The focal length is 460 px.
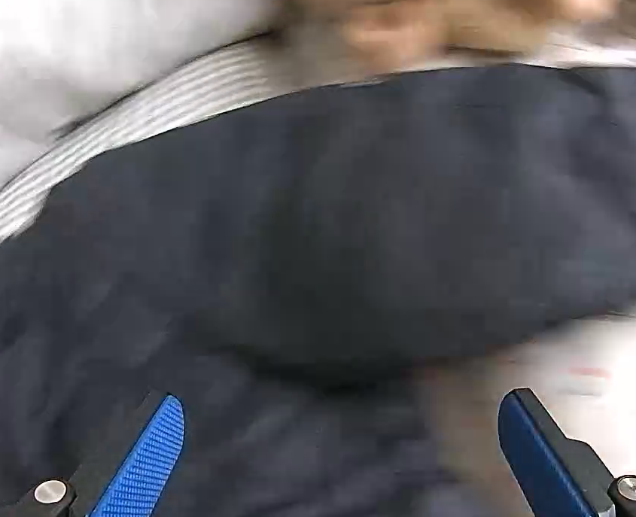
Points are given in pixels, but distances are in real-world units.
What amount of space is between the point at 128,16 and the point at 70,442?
558 mm

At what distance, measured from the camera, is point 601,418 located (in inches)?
6.59

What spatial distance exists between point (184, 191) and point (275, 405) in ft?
0.59

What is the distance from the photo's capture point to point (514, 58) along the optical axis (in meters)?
0.35

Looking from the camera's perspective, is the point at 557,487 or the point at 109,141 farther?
the point at 109,141

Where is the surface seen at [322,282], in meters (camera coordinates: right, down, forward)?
(0.002, 0.013, 0.254)

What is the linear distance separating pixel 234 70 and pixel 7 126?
1.186ft

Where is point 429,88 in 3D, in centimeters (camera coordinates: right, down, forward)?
(6.5, -10.1, 25.8)

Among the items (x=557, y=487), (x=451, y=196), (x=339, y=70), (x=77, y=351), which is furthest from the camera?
(x=339, y=70)

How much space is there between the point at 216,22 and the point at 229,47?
0.141 ft

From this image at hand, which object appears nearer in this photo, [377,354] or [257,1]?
[377,354]

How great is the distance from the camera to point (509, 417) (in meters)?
0.10

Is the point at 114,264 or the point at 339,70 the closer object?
the point at 114,264

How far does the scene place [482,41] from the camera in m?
0.35

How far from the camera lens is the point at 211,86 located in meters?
0.59

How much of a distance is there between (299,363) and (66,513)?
0.608 feet

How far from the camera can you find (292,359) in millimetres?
248

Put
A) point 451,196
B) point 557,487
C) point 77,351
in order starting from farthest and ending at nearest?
point 77,351
point 451,196
point 557,487

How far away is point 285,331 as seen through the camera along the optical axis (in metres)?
0.26

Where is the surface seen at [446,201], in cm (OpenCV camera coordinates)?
(6.3, -2.8, 22.3)

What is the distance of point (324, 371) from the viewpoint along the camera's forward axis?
236mm

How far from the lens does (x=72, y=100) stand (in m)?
0.59

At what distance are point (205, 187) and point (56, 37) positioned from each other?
442 millimetres
